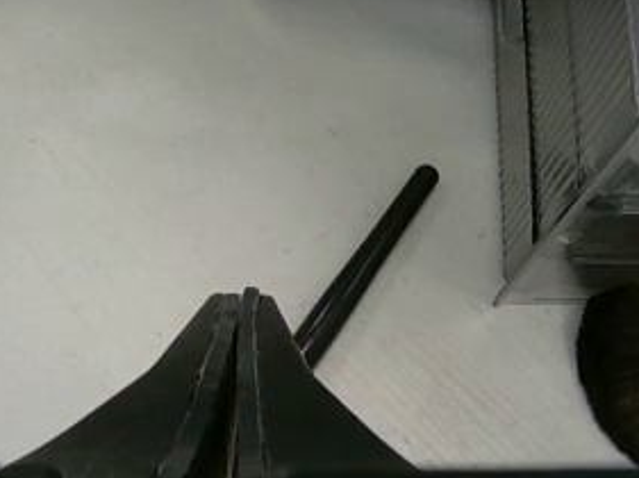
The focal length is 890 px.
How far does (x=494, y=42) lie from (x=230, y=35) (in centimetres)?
12.0

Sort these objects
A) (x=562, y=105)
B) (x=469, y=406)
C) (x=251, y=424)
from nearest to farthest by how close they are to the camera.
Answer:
(x=251, y=424) → (x=562, y=105) → (x=469, y=406)

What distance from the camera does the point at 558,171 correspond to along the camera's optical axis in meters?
0.293

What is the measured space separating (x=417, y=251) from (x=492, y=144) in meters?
0.060

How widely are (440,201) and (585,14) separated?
0.128m

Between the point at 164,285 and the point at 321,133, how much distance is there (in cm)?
9.5

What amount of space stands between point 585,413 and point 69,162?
238 millimetres

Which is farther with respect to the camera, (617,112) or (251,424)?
(617,112)

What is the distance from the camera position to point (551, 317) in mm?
366

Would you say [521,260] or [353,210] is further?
[353,210]

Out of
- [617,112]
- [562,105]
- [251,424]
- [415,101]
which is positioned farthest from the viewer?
[415,101]

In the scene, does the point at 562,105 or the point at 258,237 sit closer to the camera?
the point at 562,105

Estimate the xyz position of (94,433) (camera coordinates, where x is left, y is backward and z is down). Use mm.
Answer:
(22, -88, 19)

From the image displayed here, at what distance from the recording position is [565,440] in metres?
0.350

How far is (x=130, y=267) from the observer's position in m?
0.370

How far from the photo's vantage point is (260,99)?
1.299ft

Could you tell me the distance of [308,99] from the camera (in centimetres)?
39.6

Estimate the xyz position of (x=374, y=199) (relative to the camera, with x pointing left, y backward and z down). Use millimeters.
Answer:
(-23, -381, -17)

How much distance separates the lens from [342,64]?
0.402m

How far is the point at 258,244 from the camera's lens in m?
0.374

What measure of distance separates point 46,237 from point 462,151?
7.17 inches

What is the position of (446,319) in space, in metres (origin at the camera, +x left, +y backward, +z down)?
(-0.051, -0.365, 0.032)

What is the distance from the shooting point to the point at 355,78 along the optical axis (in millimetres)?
400
